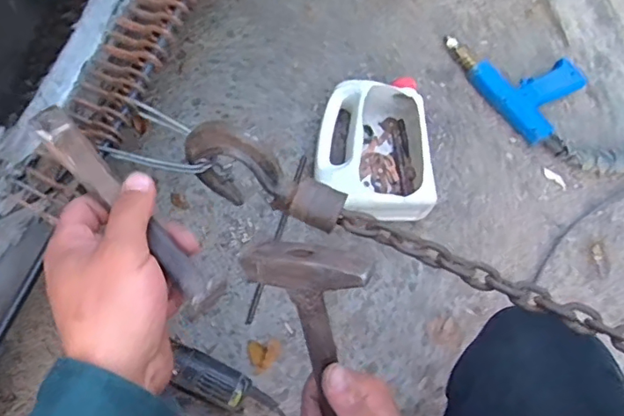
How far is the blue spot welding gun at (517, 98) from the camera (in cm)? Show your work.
Edges: (446, 36), (548, 138)
Real size ≈ 25.2 cm
Size in the image = sqrt((548 - 446)^2 + (138 - 36)^2) = 144 px
Focal length ≈ 530 px
Distance = focal length * real size / size in the image = 530 * 25.2 / 144 = 92.8 cm
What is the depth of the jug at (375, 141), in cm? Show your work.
Edges: (375, 80), (375, 218)
Real size ≈ 22.2 cm
Size in the image = 218 - 80 = 138 px
Distance = focal length * real size / size in the image = 530 * 22.2 / 138 = 85.3 cm
